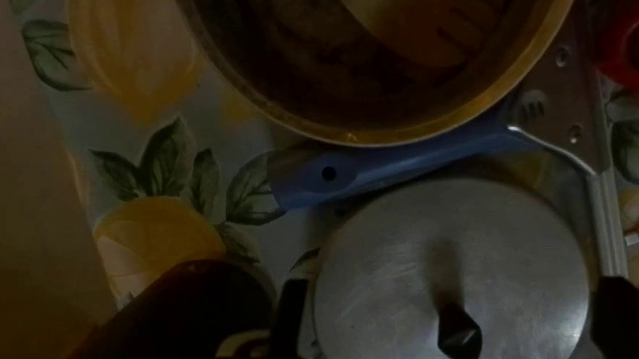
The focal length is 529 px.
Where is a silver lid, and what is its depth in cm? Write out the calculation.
Pixel: (389, 277)
Opposite edges: (334, 231), (572, 350)
Apparent size = √((572 - 334)² + (350 - 231)²) = 266 px
Physical size ≈ 14.9 cm
Distance = focal length · physical size / apparent size = 529 · 14.9 / 266 = 29.6 cm
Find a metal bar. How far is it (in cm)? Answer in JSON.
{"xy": [609, 219], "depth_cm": 28.5}
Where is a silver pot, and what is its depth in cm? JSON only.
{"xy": [352, 136], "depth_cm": 22.7}
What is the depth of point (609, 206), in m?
0.283
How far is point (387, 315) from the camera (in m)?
0.286
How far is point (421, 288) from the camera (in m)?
0.280
